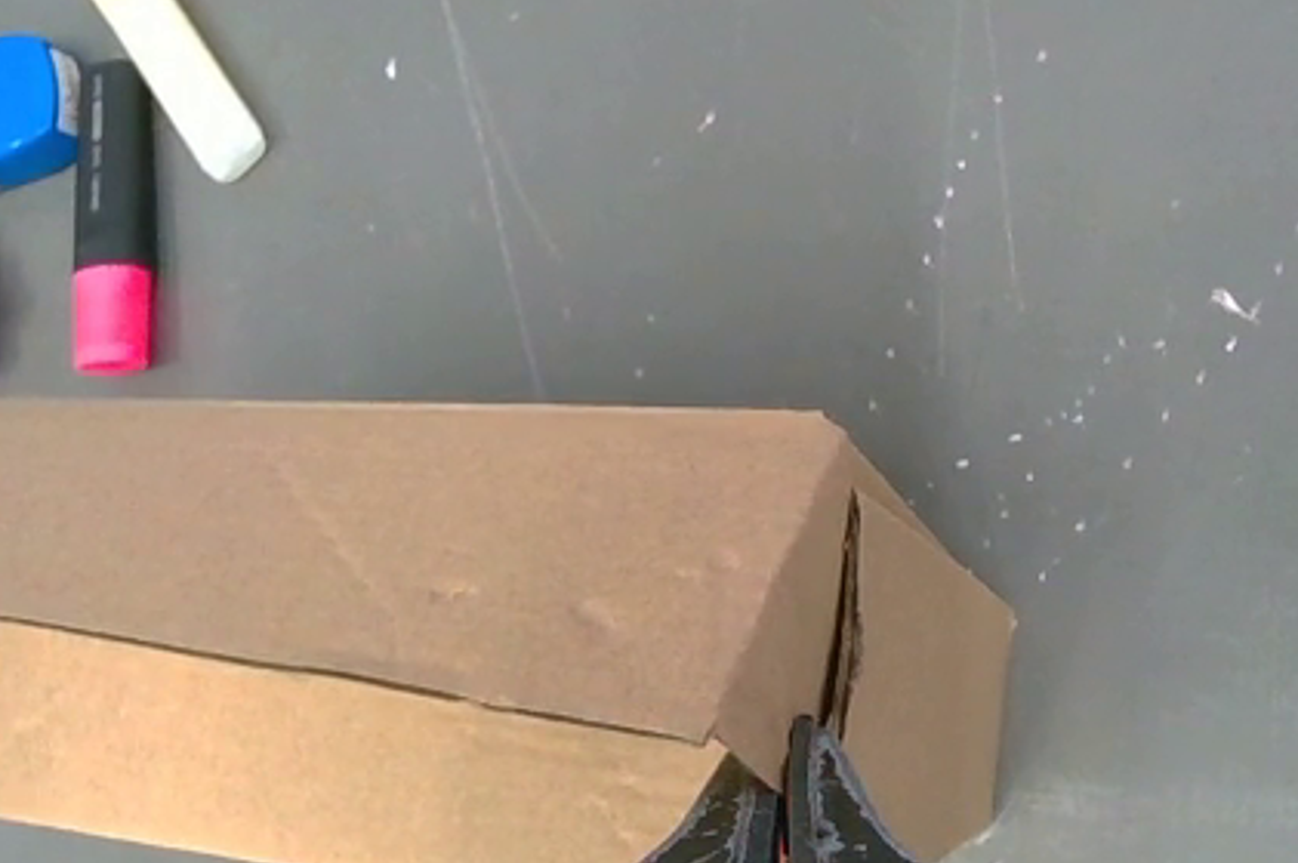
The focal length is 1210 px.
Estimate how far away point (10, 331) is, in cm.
42.7
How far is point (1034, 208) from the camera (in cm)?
33.2
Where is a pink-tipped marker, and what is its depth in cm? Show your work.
Pixel: (115, 278)
Edge pixels: (111, 374), (122, 63)
Span in pixels = sqrt((122 - 111)**2 + (374 - 63)**2) = 311 px
Actual span ~ 10.7 cm
Depth = focal length * actual span / span in pixels = 1210 * 10.7 / 311 = 41.6 cm
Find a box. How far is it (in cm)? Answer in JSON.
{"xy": [436, 648], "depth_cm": 16.2}
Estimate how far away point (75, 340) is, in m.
0.419
